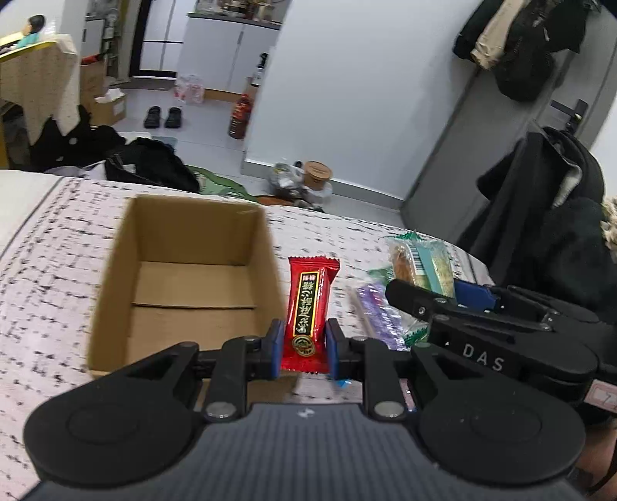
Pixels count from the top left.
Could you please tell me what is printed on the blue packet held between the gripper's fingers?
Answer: The held packet is red.
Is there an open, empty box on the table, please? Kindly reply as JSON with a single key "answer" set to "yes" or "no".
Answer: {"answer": "yes"}
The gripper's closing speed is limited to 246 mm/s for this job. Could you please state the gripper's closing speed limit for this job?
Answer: 246 mm/s
How far does the cardboard box @ <185, 284> sit from the red candy @ <310, 305> in inches?
Answer: 8.8 inches
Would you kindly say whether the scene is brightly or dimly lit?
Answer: Brightly lit
